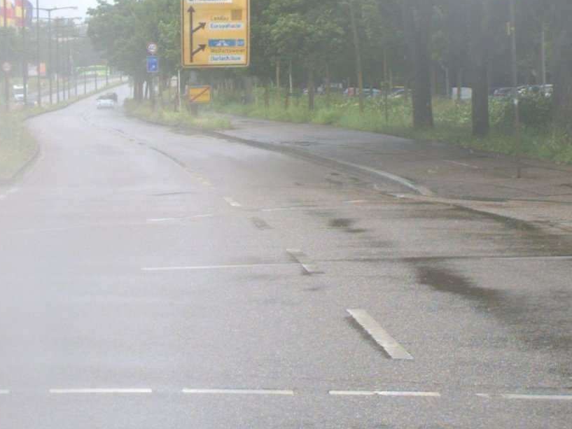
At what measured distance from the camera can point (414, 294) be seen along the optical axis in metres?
17.1

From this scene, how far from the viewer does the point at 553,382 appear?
12.4 meters

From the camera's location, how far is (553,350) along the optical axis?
14176 mm

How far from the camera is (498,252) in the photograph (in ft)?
69.4

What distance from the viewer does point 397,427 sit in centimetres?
1100

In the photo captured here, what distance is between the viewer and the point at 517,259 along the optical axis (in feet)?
65.8

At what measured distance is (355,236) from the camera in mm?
23466

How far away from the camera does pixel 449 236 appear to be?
23340mm
